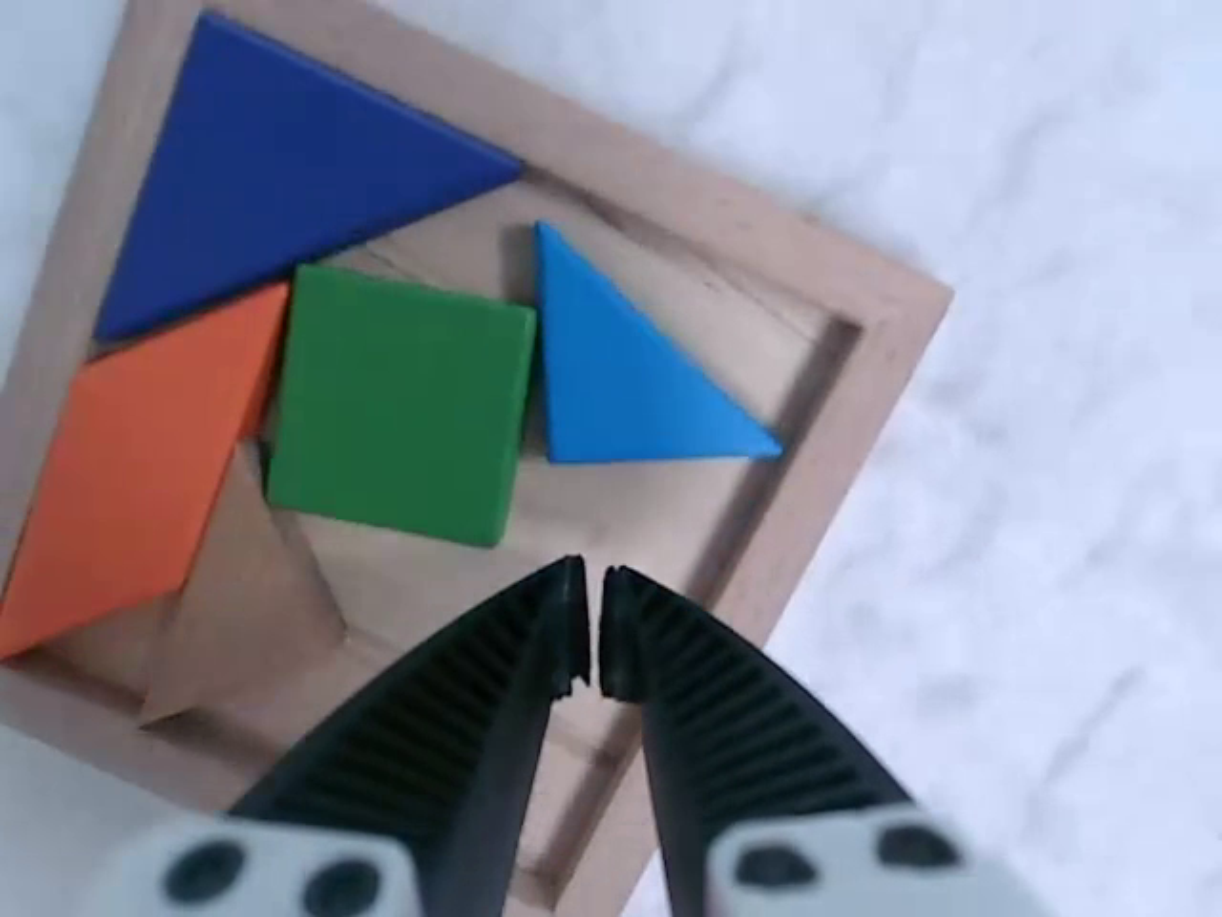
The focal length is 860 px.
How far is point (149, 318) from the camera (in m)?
0.13
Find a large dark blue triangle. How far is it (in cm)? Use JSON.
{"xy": [289, 165], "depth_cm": 11.9}
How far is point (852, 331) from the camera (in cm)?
12.5
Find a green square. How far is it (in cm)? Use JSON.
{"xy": [401, 402], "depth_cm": 12.5}
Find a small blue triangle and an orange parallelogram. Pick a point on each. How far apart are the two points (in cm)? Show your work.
Small blue triangle: at (623, 375), depth ≈ 12.1 cm
Orange parallelogram: at (134, 469), depth ≈ 13.1 cm
Offset across the image ≈ 7.5 cm
Depth offset = 13.1 − 12.1 = 1.0 cm
Total distance = √(offset across the image² + depth offset²) = √(7.5² + 1.0²) = 7.6 cm
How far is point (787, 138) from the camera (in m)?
0.12
